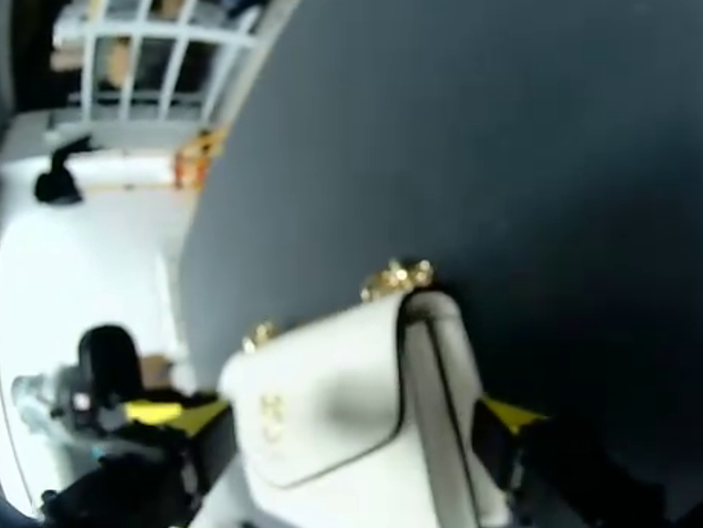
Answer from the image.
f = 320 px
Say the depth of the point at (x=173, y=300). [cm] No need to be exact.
It's roughly 230 centimeters from the lens.

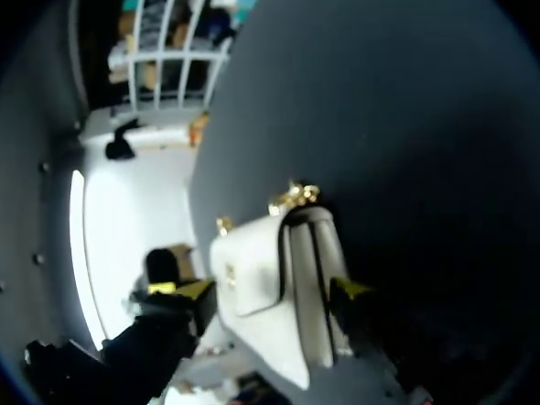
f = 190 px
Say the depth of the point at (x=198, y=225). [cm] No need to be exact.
It's roughly 78 centimeters from the lens.

